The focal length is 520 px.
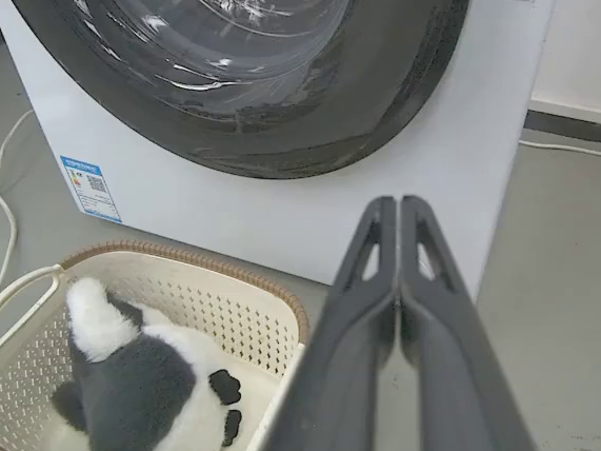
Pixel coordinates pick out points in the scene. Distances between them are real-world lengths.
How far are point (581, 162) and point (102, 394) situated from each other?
2.829 ft

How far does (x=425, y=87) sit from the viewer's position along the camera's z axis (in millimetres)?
394

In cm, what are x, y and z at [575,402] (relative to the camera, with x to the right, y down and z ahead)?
(33.1, 21.6, 59.5)

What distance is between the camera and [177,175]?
0.681m

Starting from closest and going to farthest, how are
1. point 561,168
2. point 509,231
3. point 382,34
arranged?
1. point 382,34
2. point 509,231
3. point 561,168

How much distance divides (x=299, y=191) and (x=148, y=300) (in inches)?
8.84

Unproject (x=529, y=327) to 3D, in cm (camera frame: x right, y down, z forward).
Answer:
(31.2, 14.0, 67.6)

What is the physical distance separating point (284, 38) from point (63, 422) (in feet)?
1.569

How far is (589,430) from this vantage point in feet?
1.866

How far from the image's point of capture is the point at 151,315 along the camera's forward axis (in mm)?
610

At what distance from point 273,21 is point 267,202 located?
0.718 ft

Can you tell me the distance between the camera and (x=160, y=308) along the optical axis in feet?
2.185

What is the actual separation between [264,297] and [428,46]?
1.054ft

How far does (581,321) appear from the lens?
0.671 meters

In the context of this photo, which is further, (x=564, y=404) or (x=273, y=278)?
(x=273, y=278)

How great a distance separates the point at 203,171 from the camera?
653 mm

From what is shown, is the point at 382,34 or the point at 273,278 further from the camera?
the point at 273,278

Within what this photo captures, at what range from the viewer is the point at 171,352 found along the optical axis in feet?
1.779

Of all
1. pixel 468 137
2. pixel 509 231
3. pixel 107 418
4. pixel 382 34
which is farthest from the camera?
pixel 509 231

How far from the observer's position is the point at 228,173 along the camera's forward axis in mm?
576

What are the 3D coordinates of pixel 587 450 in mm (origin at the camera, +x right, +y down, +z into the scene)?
(323, 256, 555)

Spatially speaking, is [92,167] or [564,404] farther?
[92,167]

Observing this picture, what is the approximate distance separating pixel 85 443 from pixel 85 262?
0.626 feet
